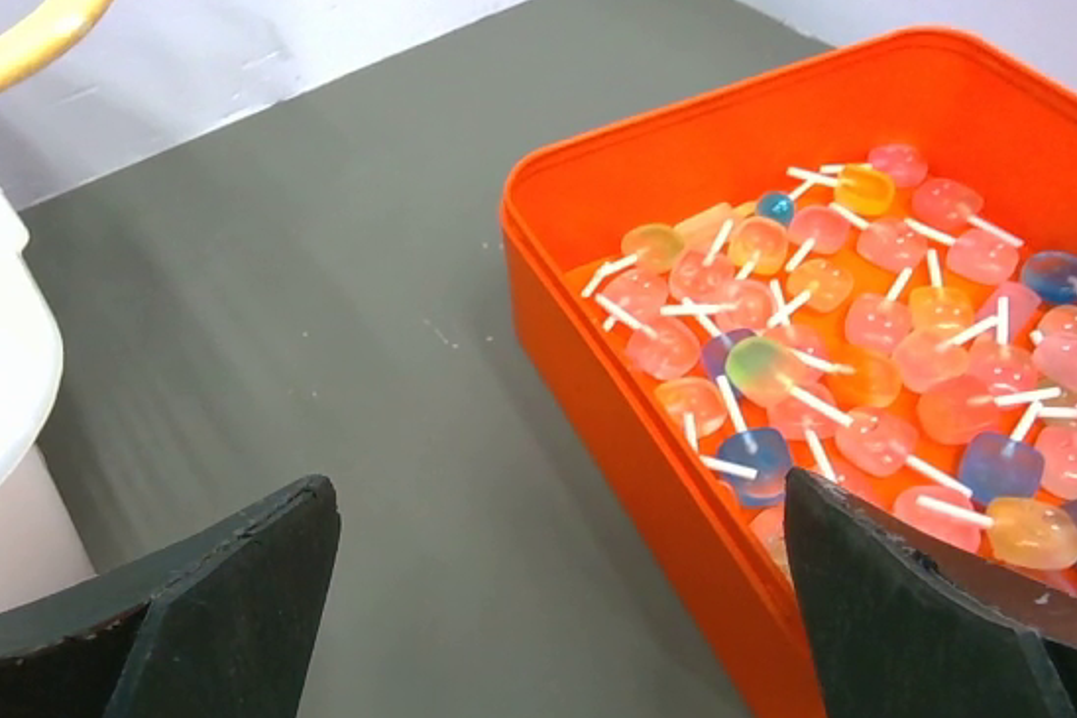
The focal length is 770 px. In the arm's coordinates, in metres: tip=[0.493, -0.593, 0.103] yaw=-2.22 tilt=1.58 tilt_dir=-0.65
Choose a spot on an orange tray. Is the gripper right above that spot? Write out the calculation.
Orange tray: pixel (1068, 176)
Where the gripper would land: (570, 644)
Error right in the image ≈ 0.171 m
Error up in the image ≈ 0.141 m
Image right, in the arm's axes = (cos(yaw), sin(yaw)) = (cos(-2.22), sin(-2.22)) = (-0.605, -0.797)
Image up, in the arm's axes = (-sin(yaw), cos(yaw)) = (0.797, -0.605)
Move = error right · image right + error up · image up = 0.171 · (-0.605, -0.797) + 0.141 · (0.797, -0.605) = (0.009, -0.222) m
Target = tip + move = (0.493, -0.593) + (0.009, -0.222) = (0.502, -0.815) m
Distance to move = √(0.009² + (-0.222)²) = 0.222 m
Lined up (within 0.02 m)? 0.222 ≥ 0.02, so no
